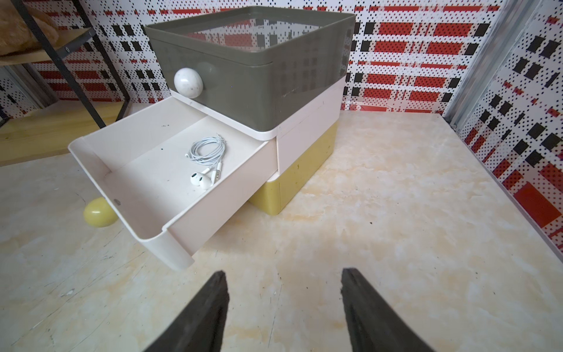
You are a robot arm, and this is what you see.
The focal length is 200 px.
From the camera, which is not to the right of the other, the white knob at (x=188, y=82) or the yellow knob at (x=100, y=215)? the yellow knob
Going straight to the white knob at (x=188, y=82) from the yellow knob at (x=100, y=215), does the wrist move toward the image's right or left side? right
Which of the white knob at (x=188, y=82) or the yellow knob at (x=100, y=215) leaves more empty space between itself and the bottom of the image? the white knob
